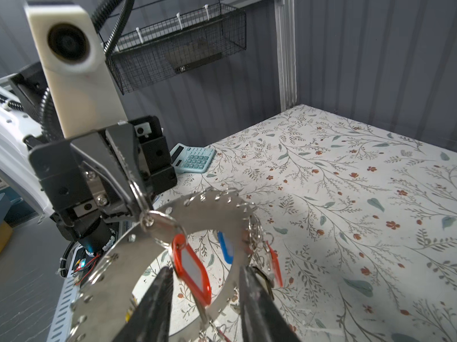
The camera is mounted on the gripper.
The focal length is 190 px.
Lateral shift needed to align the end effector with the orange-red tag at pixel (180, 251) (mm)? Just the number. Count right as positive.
-12
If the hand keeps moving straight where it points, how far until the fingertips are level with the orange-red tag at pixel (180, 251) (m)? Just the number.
0.006
